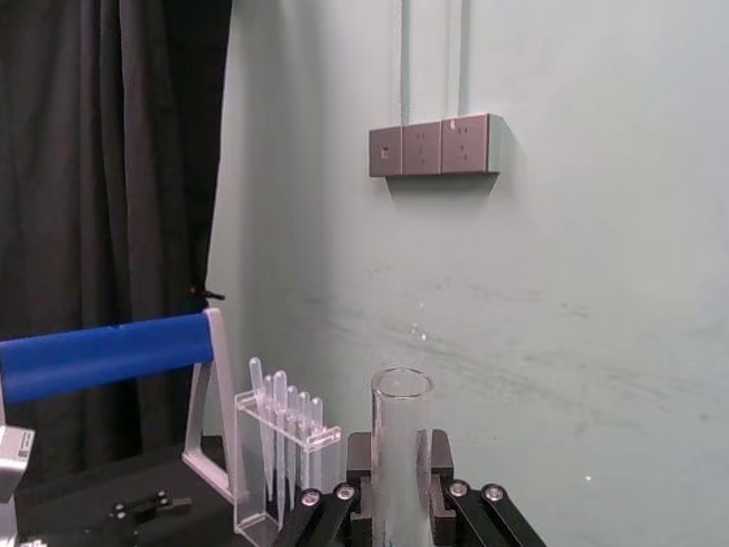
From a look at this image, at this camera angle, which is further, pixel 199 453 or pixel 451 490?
pixel 199 453

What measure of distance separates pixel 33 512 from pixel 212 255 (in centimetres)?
94.2

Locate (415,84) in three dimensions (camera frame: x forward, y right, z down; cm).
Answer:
(89.5, 9.0, -33.3)

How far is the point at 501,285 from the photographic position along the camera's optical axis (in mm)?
795

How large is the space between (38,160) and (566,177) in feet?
3.497

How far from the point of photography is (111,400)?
3.568 ft

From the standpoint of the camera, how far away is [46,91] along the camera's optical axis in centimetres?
108.7

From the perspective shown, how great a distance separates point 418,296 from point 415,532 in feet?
2.600

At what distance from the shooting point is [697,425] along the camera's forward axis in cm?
60.2

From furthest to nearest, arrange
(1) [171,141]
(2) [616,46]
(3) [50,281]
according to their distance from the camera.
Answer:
(3) [50,281] → (1) [171,141] → (2) [616,46]

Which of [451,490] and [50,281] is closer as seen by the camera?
[451,490]

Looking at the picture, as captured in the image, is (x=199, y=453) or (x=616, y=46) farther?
(x=199, y=453)

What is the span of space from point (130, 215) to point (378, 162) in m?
0.478

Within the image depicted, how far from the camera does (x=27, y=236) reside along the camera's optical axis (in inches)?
43.81

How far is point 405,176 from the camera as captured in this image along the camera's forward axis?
933mm

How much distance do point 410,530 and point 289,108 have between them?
116.6 centimetres

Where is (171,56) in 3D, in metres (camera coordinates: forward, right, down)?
(1.185, -0.451, -0.507)

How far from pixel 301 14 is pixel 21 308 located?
902mm

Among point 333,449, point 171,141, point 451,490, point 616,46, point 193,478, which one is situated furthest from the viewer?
point 171,141

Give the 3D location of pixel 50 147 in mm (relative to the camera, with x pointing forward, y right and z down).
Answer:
(1090, -674, -270)

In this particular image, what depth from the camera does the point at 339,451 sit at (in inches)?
22.82

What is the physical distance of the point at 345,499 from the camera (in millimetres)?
145

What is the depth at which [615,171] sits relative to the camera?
0.650 meters
